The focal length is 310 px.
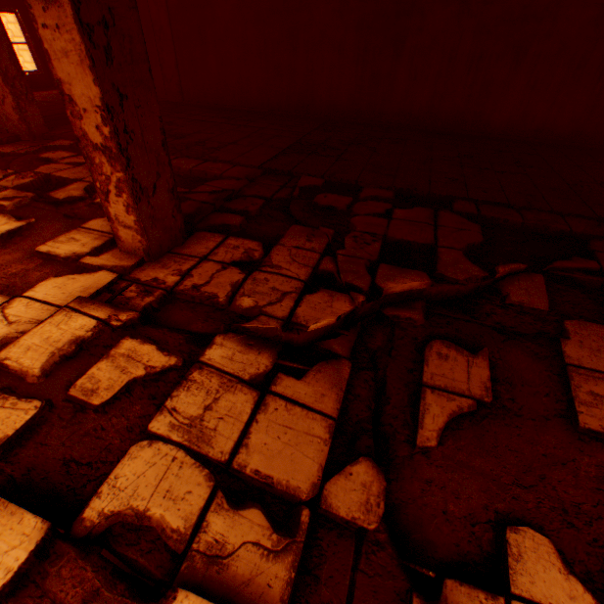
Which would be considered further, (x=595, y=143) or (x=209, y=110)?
(x=209, y=110)

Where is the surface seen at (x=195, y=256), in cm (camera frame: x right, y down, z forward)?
(-110, -46, 325)

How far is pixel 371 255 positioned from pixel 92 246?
2.90 m

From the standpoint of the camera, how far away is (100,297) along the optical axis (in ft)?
8.96

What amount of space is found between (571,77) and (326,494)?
384 inches

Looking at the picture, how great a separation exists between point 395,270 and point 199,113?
849cm

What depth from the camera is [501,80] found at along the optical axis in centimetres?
724

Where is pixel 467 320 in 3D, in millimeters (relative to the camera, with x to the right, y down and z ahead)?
(1584, 178, 2977)

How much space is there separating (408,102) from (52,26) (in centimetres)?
810

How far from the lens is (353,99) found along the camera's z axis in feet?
27.5

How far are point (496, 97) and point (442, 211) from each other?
555 cm

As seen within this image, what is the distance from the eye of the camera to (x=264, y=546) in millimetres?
1580

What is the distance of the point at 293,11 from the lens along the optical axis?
771cm

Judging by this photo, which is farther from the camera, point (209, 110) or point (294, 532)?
point (209, 110)

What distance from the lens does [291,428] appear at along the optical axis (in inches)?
81.0

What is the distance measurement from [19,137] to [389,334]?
8025 millimetres

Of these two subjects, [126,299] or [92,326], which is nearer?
[92,326]

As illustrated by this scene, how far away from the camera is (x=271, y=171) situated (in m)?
5.30

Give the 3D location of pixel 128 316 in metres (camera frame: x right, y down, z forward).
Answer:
(-1.34, 0.11, 2.44)

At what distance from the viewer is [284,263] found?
3.19 metres

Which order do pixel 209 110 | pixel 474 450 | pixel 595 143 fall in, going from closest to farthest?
pixel 474 450, pixel 595 143, pixel 209 110

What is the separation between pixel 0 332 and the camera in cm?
230

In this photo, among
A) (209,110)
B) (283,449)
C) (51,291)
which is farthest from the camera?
(209,110)
